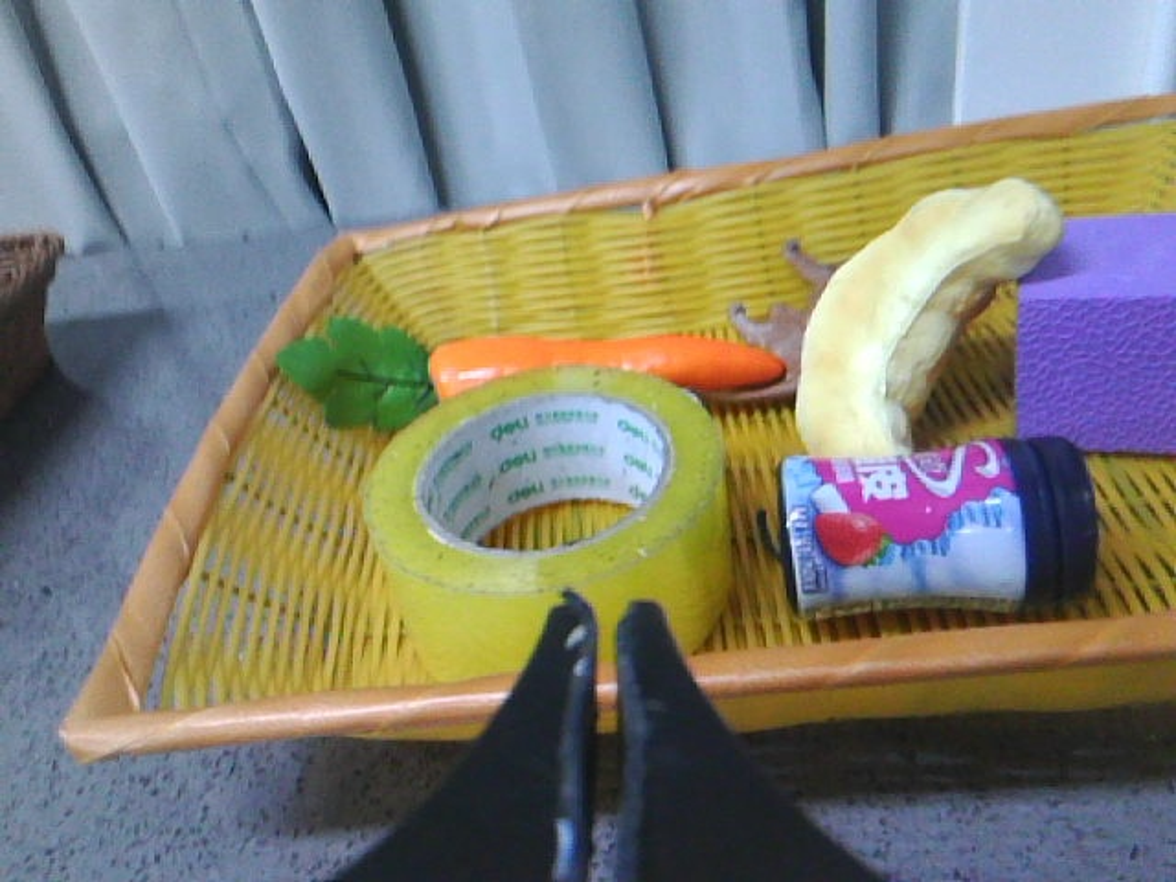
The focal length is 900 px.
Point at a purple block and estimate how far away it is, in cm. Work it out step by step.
Position in the image: (1103, 331)
Endpoints: (1096, 219), (1096, 451)
Size in pixels = 451 - 219 = 232 px
Physical size ≈ 8.0 cm
Distance = focal length × physical size / size in pixels = 900 × 8.0 / 232 = 31.0 cm
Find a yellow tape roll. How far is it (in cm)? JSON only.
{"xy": [548, 506], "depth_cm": 33.6}
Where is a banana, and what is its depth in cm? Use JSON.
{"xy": [910, 296], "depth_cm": 30.5}
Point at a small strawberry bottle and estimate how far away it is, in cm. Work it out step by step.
Position in the image: (928, 524)
Endpoints: (936, 451), (942, 607)
Size in pixels = √((942 - 936)² + (607 - 451)²) = 156 px
Physical size ≈ 4.3 cm
Distance = focal length × physical size / size in pixels = 900 × 4.3 / 156 = 24.8 cm
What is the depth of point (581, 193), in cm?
42.0
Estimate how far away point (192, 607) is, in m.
0.250
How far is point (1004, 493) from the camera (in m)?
0.236
